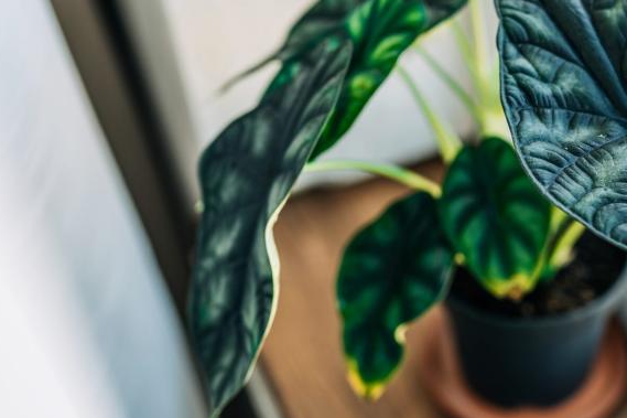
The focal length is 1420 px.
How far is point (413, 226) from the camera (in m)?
0.826
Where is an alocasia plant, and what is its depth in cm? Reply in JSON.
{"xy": [575, 157], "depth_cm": 59.9}
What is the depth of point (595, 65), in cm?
64.8
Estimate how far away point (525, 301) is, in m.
0.901
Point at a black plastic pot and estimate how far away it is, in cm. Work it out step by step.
Pixel: (530, 347)
Edges: (460, 361), (603, 332)
Span in the image = √((603 − 460)² + (361 − 332)²) = 146 px
True span ≈ 9.2 cm
Depth = focal length × true span / span in the image = 1420 × 9.2 / 146 = 89.5 cm
